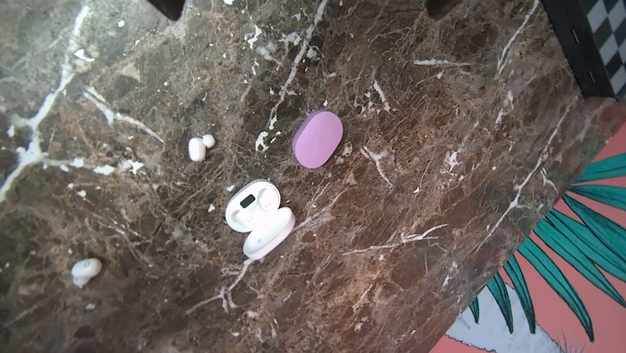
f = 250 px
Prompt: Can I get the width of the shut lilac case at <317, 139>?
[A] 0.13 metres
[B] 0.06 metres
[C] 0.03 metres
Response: B

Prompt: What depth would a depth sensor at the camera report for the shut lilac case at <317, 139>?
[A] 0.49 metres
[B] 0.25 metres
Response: B

